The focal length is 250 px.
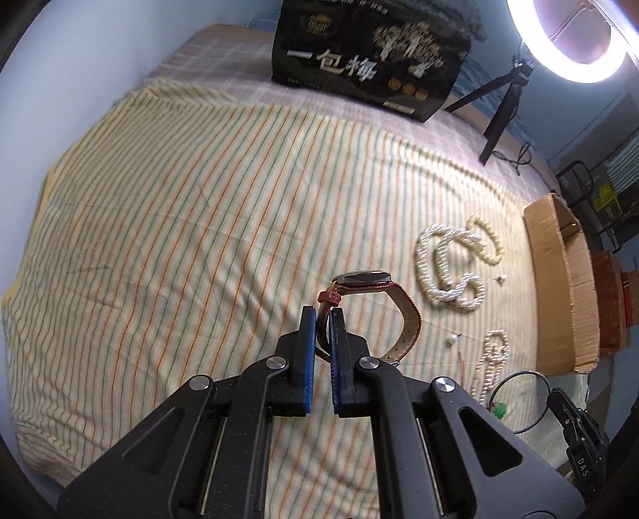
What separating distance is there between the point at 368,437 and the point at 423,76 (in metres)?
0.391

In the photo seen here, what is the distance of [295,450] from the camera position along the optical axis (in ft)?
0.423

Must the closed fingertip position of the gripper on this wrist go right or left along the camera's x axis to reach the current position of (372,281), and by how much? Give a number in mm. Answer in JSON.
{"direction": "right", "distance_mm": 27}

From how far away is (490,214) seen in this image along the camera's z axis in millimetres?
261

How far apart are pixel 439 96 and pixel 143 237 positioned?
0.376 meters

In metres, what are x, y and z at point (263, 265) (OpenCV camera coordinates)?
(-0.040, 0.010, 0.171)

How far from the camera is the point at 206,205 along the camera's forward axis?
17.5 centimetres

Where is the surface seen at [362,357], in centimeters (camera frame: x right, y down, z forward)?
(1.4, 3.6, 7.8)

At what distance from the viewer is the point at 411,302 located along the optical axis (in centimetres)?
13.0

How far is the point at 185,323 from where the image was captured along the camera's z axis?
143 millimetres

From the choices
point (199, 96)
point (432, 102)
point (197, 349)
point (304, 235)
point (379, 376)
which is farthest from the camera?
point (432, 102)

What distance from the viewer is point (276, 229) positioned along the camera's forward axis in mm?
183

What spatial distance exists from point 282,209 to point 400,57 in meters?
0.245

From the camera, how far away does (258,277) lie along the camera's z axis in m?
0.166

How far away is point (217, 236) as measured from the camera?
6.62 inches

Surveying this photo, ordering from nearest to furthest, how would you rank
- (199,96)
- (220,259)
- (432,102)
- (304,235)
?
1. (220,259)
2. (304,235)
3. (199,96)
4. (432,102)

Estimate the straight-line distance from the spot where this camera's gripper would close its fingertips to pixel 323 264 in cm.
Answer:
5.8

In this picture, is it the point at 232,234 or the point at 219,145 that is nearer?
the point at 232,234

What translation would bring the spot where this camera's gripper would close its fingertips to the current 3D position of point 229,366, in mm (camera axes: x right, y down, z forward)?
(-59, 40, 10)

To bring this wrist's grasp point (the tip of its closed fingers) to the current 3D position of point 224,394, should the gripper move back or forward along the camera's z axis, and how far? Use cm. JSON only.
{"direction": "back", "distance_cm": 7.1}

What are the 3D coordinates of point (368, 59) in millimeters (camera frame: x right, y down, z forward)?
(58, -235, 229)

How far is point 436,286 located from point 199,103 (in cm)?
30.7

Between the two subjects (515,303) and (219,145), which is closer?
(219,145)

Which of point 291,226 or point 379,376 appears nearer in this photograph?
point 379,376

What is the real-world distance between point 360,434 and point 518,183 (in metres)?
0.471

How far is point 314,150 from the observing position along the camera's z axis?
0.222 meters

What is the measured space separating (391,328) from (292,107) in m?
0.248
